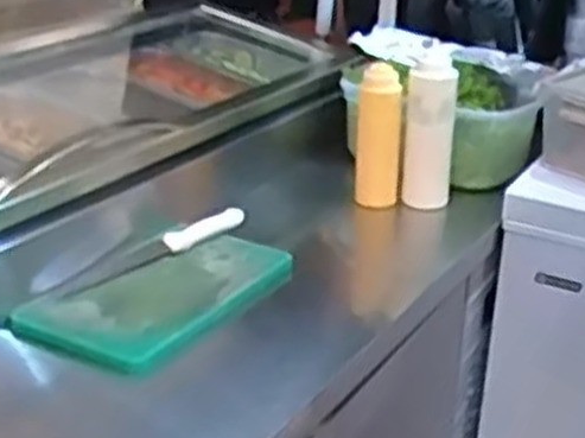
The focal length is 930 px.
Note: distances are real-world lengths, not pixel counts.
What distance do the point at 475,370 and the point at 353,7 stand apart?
86.4cm

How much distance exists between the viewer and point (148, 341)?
3.681 feet

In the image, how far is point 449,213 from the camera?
5.358ft

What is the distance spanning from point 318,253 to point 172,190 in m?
0.584

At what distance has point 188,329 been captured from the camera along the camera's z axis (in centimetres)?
115.9

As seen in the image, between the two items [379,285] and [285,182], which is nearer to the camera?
[379,285]

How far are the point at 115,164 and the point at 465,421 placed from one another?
0.794 m

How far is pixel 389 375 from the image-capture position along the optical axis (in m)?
1.243

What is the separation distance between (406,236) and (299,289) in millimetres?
403

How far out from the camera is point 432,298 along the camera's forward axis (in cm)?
132.0

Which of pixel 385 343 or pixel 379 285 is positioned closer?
pixel 385 343

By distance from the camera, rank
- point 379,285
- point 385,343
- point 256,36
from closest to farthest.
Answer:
point 385,343 < point 379,285 < point 256,36

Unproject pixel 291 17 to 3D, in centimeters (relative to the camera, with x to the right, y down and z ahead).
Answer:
(0.0, -49.2, 230.7)

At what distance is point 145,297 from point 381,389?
331 millimetres

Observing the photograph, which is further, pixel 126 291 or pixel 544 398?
pixel 544 398

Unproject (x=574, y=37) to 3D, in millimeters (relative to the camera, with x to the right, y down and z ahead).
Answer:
(594, -384, 1927)

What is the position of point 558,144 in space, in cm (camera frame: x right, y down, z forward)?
(45.9, -13.0, 157.7)

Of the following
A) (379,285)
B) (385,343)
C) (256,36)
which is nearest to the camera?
(385,343)

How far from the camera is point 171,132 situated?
145.3cm

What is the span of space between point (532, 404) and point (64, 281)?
3.155 ft

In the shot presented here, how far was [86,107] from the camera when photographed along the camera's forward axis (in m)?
1.743

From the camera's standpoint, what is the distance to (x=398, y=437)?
1.352 meters

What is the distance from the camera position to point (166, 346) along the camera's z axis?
1120mm
